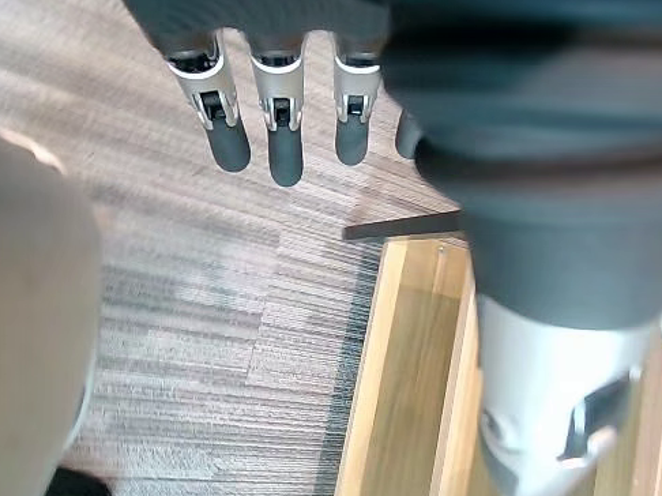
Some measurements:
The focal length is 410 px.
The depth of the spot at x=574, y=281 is 6.0 cm.
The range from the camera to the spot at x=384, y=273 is 56.4 cm.
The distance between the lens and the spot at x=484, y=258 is 6.9 cm.
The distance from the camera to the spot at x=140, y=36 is 51.3 cm.
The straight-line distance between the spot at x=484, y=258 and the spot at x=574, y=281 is 1.3 cm.
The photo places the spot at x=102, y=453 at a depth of 50.6 cm.
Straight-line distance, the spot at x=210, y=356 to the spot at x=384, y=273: 26.3 cm.
